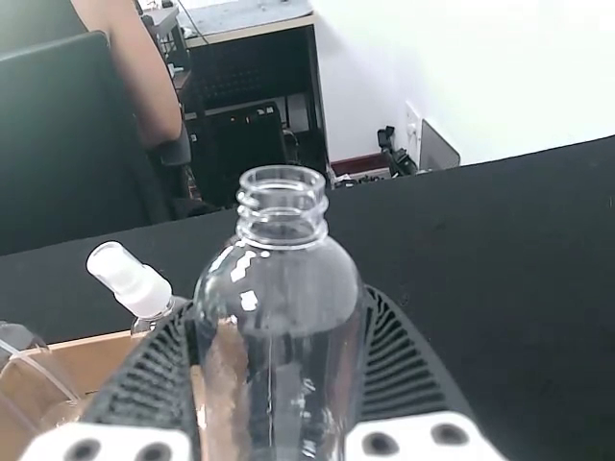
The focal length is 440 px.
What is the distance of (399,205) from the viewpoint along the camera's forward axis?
41.1 centimetres

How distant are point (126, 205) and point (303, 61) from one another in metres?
1.032

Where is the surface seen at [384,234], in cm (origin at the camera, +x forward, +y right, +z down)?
(38.4, 7.4, 0.6)

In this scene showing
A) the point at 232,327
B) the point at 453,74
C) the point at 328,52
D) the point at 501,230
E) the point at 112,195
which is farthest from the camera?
the point at 328,52

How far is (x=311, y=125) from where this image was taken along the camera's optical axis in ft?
5.395

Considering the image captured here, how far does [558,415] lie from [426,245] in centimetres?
15.6

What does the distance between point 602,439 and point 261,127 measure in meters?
1.300

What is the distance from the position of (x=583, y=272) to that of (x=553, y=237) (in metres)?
0.039

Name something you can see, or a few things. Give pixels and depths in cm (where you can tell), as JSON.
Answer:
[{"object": "desk", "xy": [250, 86], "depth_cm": 153.6}, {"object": "uncapped clear bottle", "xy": [279, 287]}]

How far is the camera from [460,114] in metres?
1.015

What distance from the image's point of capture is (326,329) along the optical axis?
0.105 metres

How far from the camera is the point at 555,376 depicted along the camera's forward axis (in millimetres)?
261

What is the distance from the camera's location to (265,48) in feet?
4.846

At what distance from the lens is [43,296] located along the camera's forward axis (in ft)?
1.347

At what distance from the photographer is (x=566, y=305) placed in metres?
0.296

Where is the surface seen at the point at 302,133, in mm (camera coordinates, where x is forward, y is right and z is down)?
(1659, 4, -357)

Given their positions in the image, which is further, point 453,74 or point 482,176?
point 453,74

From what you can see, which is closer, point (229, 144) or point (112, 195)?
point (112, 195)
